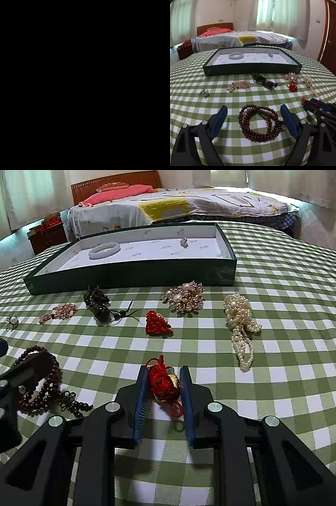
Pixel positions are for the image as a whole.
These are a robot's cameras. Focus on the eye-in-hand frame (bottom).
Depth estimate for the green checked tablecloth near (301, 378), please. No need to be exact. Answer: 119 mm
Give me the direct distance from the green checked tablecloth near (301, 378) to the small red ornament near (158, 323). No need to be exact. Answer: 131 mm
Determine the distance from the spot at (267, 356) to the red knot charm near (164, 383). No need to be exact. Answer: 90 mm
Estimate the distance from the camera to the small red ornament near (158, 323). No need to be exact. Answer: 164 mm
